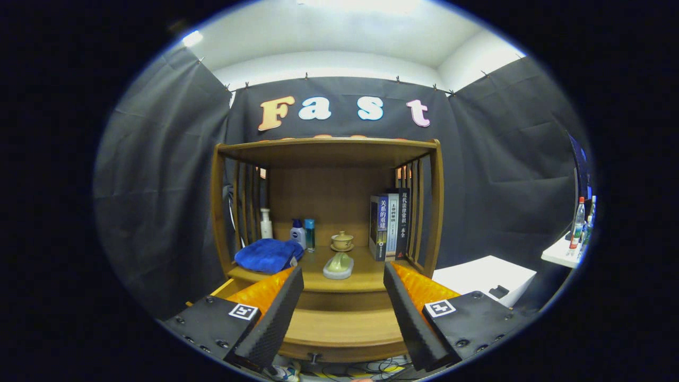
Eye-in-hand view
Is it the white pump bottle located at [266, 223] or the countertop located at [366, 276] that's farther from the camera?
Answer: The white pump bottle, by depth.
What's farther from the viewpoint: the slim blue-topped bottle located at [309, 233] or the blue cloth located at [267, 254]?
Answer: The slim blue-topped bottle, it's more distant.
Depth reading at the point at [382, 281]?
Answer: Somewhere near 41.3 cm.
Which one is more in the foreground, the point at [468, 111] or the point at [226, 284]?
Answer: The point at [226, 284] is closer to the camera.
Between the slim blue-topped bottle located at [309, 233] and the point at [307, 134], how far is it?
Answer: Around 96.8 cm.
